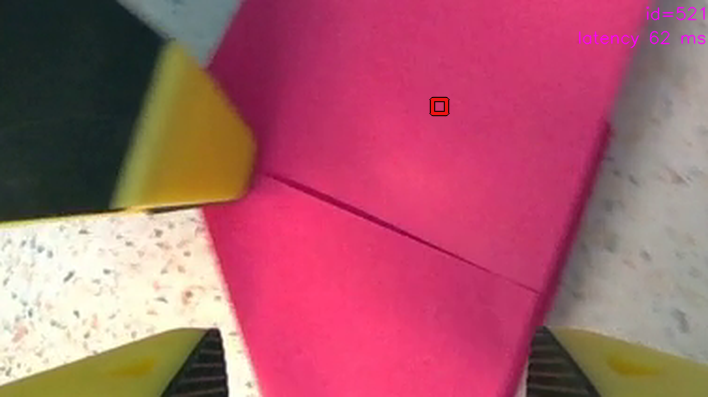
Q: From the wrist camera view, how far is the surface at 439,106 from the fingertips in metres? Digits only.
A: 0.09
